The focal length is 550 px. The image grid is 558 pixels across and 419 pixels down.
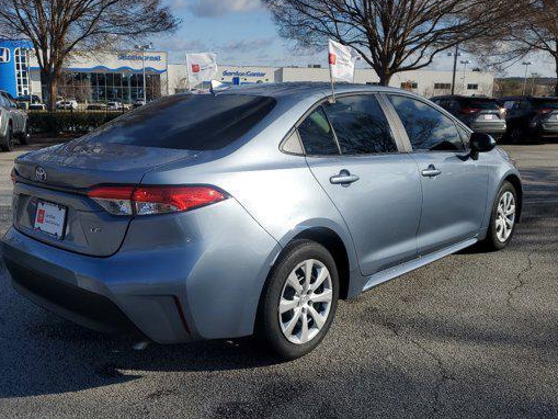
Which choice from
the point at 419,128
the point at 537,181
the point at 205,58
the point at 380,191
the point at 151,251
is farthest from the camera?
the point at 205,58

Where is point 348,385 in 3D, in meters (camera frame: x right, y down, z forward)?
(0.37, 0.95, 3.04)

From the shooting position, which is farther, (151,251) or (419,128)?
(419,128)

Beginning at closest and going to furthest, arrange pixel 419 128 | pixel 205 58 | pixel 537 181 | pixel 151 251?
1. pixel 151 251
2. pixel 419 128
3. pixel 537 181
4. pixel 205 58

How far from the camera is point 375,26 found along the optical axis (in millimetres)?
18662

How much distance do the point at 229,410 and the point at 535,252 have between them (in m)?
4.03

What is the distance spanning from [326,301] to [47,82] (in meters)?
20.0

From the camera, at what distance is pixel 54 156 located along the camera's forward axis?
3186 mm

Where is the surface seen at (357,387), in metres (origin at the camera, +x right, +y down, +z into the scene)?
(0.42, 0.96, 3.02)

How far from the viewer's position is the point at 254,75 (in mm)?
76137

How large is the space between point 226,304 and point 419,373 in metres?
1.20

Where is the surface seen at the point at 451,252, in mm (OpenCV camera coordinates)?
(1422, 357, 4657)

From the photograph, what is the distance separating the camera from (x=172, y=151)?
304cm

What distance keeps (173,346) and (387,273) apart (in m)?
1.54

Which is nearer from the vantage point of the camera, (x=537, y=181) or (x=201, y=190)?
(x=201, y=190)

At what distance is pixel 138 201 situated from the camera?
2692mm

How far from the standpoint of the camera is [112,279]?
2.68m

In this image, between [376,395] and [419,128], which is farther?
[419,128]

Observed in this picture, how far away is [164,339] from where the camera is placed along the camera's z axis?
2.78 meters

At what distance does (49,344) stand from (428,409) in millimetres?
2246

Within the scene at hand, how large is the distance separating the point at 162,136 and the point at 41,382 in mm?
1534

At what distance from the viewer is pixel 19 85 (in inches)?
2544

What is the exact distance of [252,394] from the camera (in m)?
2.93
